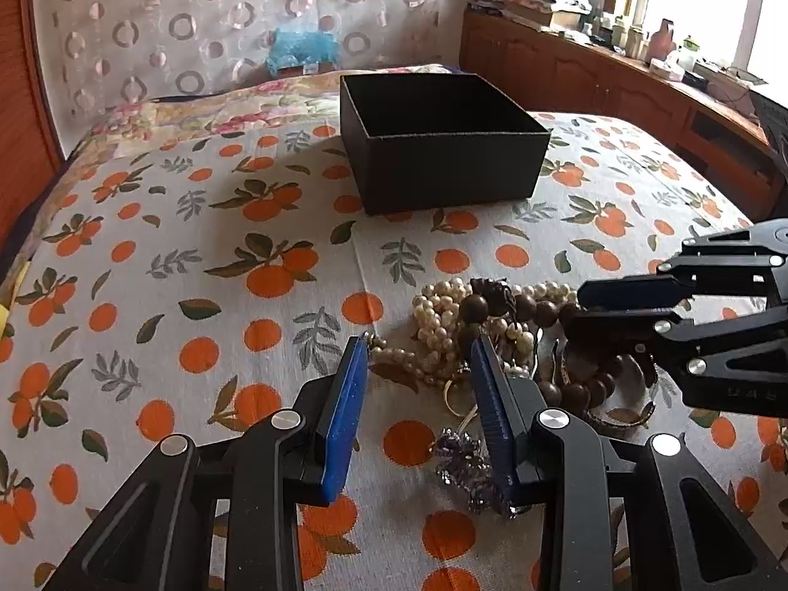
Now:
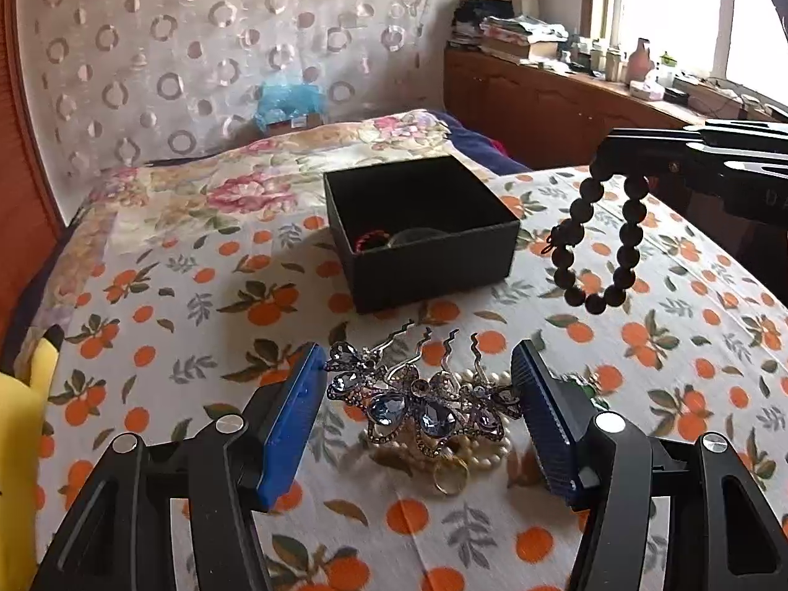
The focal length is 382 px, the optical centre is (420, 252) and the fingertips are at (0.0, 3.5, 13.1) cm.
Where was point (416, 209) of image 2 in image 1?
[436, 119]
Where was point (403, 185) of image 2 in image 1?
[425, 96]
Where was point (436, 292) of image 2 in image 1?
[454, 200]
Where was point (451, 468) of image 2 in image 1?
[464, 386]
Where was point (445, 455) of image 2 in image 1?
[460, 370]
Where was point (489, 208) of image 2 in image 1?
[515, 120]
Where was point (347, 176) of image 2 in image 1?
[366, 80]
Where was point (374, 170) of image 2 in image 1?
[395, 77]
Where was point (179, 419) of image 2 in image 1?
[150, 315]
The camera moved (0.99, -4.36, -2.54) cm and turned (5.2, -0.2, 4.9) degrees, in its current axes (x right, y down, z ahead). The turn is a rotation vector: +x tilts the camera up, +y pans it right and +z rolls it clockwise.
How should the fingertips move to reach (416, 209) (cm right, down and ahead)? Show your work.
Match in image 1: (436, 119)
Lens distortion: too large to triangulate
Depth ≈ 37.3 cm
Right of the camera = (x - centre x) * depth / focal length = (416 - 420) * 37.3 / 382 = -0.4 cm
Down from the camera = (y - centre y) * depth / focal length = (209 - 252) * 37.3 / 382 = -4.2 cm
Offset = (right, down, depth) - fingertips = (-0.4, -4.2, 37.3) - (0.0, 3.5, 13.1) = (-0.4, -7.7, 24.2) cm
Between the fingers? no
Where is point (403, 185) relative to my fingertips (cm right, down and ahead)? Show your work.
Match in image 1: (425, 96)
Lens distortion: too large to triangulate
Depth ≈ 35.9 cm
Right of the camera = (x - centre x) * depth / focal length = (403 - 420) * 35.9 / 382 = -1.6 cm
Down from the camera = (y - centre y) * depth / focal length = (185 - 252) * 35.9 / 382 = -6.3 cm
Offset = (right, down, depth) - fingertips = (-1.6, -6.3, 35.9) - (0.0, 3.5, 13.1) = (-1.6, -9.8, 22.8) cm
Between the fingers? no
